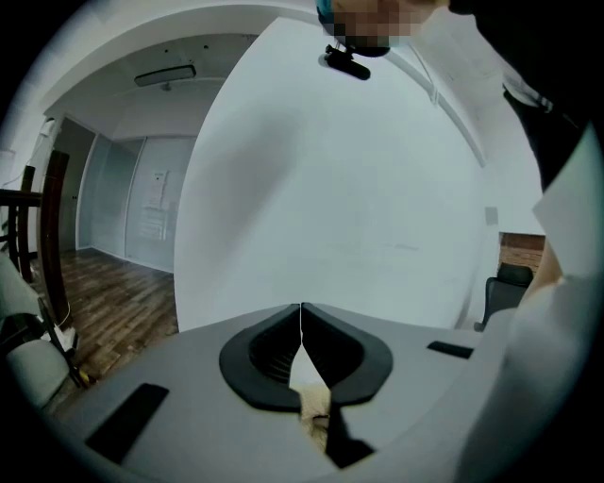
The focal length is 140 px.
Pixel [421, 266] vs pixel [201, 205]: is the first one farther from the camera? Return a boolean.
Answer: True
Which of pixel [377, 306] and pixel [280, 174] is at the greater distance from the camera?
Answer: Pixel [377, 306].
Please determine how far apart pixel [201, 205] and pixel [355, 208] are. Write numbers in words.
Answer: Thirty-nine centimetres.
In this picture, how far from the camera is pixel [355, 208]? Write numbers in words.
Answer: Thirty-seven centimetres.
